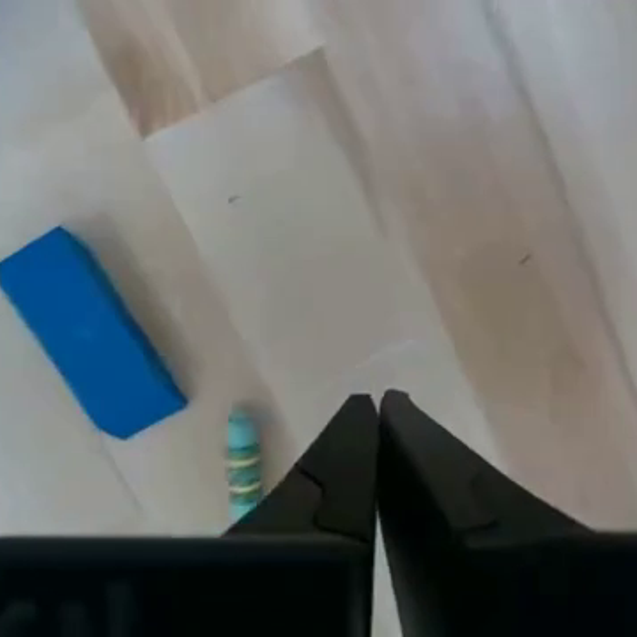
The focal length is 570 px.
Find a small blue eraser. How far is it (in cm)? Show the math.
Pixel: (52, 276)
Edge pixels: (28, 244), (152, 426)
Apparent size = sqrt((152 - 28)^2 + (426 - 244)^2) = 220 px
Real size ≈ 4.9 cm
Depth = focal length * real size / apparent size = 570 * 4.9 / 220 = 12.7 cm
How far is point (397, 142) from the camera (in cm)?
12.3
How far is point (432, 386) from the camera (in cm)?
13.3
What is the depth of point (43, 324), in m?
0.13
